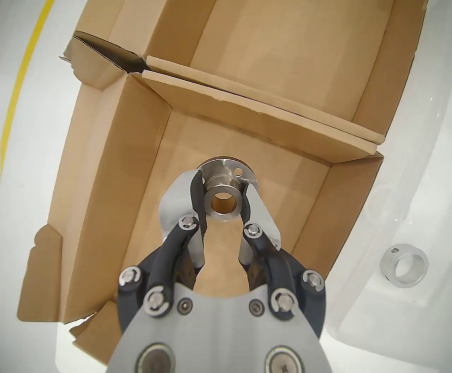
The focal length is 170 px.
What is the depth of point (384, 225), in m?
0.182
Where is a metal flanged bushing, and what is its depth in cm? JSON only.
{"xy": [226, 176], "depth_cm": 12.1}
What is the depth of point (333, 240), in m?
0.140
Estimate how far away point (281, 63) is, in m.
0.188
